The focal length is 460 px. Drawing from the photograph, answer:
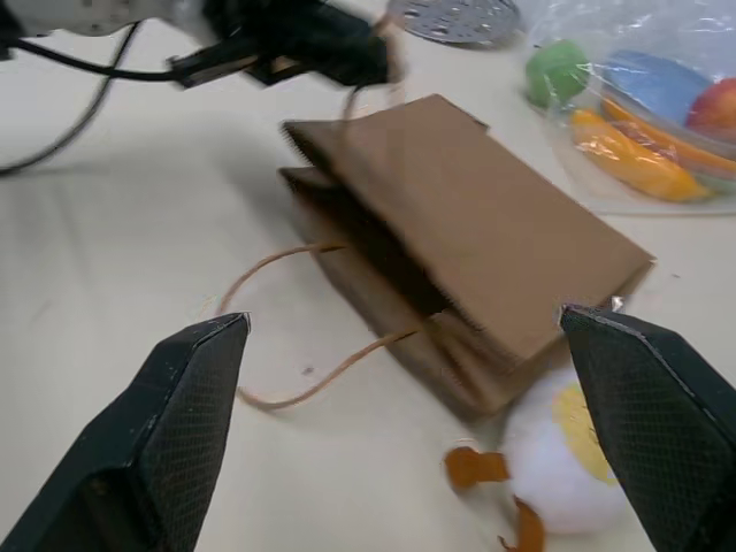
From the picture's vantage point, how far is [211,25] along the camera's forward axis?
0.235 meters

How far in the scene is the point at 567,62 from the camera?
50.5 centimetres

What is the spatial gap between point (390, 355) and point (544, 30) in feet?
1.637

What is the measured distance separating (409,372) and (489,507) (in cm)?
8.2

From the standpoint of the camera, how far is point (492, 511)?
8.98 inches

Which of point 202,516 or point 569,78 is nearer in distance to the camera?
point 202,516

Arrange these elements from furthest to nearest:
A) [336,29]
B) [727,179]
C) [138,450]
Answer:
[727,179], [336,29], [138,450]

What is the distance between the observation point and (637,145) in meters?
0.446

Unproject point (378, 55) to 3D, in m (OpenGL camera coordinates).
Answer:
(0.010, 0.113, -0.230)

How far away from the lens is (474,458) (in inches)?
8.71

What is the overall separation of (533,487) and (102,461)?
19.0cm

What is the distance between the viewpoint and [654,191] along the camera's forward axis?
1.418 ft

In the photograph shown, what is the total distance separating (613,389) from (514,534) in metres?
0.180

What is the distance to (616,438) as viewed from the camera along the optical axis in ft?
0.267

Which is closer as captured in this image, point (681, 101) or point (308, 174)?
point (308, 174)

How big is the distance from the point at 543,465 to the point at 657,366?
0.486 ft

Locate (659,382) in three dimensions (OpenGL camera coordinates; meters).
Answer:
(0.046, -0.016, -0.068)

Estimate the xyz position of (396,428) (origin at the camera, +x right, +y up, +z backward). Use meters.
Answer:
(0.020, -0.084, -0.250)

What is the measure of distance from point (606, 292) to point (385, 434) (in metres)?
0.146

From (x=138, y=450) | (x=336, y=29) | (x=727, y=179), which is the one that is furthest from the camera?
(x=727, y=179)

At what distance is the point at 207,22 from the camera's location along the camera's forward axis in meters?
0.234

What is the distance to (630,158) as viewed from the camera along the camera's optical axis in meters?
0.440

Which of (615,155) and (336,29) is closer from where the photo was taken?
(336,29)
